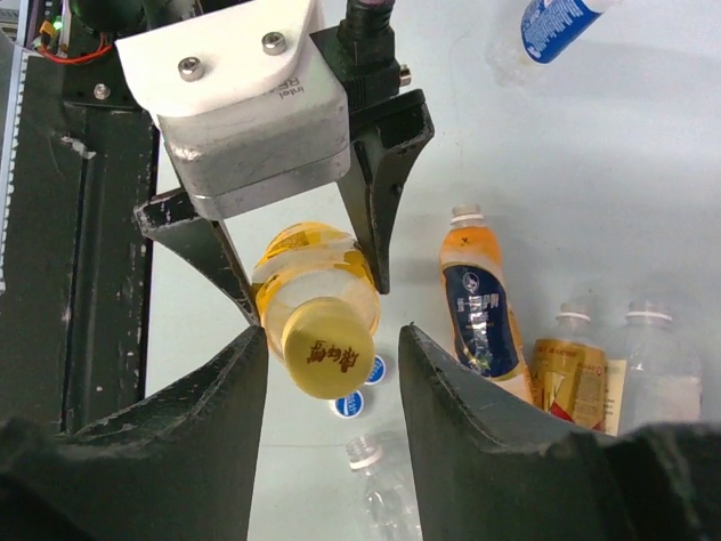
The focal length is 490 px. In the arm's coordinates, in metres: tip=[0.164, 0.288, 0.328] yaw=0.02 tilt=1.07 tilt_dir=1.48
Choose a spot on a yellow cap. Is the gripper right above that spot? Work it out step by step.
Yellow cap: at (327, 341)
Going straight down, the gripper lands at: (327, 334)
Offset right in the image ≈ 0.001 m
Offset up in the image ≈ -0.002 m
Image right, in the arm's axes = (cos(yaw), sin(yaw)) = (cos(0.02), sin(0.02)) = (1.000, 0.020)
Image up, in the arm's axes = (-sin(yaw), cos(yaw)) = (-0.020, 1.000)
Move = offset right · image right + offset up · image up = 0.001 · (1.000, 0.020) + (-0.002) · (-0.020, 1.000) = (0.001, -0.002) m
Target = tip + move = (0.164, 0.288) + (0.001, -0.002) = (0.165, 0.286) m
Length of the move = √(0.001² + (-0.002)²) = 0.002 m
Lined up (within 0.02 m)? 0.002 < 0.02, so yes
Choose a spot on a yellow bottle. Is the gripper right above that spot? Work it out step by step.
Yellow bottle: at (317, 301)
Going straight down, the gripper lands at: (327, 334)
Offset right in the image ≈ -0.002 m
Offset up in the image ≈ 0.011 m
Image right, in the arm's axes = (cos(yaw), sin(yaw)) = (cos(0.02), sin(0.02)) = (1.000, 0.020)
Image up, in the arm's axes = (-sin(yaw), cos(yaw)) = (-0.020, 1.000)
Move = offset right · image right + offset up · image up = -0.002 · (1.000, 0.020) + 0.011 · (-0.020, 1.000) = (-0.002, 0.011) m
Target = tip + move = (0.164, 0.288) + (-0.002, 0.011) = (0.162, 0.299) m
Length of the move = √((-0.002)² + 0.011²) = 0.011 m
Lined up (within 0.02 m)? 0.011 < 0.02, so yes
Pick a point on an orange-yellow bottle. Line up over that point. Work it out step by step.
Orange-yellow bottle: at (481, 314)
Going straight down, the gripper lands at: (327, 334)
Offset right in the image ≈ 0.184 m
Offset up in the image ≈ 0.031 m
Image right, in the arm's axes = (cos(yaw), sin(yaw)) = (cos(0.02), sin(0.02)) = (1.000, 0.020)
Image up, in the arm's axes = (-sin(yaw), cos(yaw)) = (-0.020, 1.000)
Move = offset right · image right + offset up · image up = 0.184 · (1.000, 0.020) + 0.031 · (-0.020, 1.000) = (0.183, 0.035) m
Target = tip + move = (0.164, 0.288) + (0.183, 0.035) = (0.347, 0.323) m
Length of the move = √(0.183² + 0.035²) = 0.186 m
Lined up to begin with (within 0.02 m)? 0.186 ≥ 0.02, so no
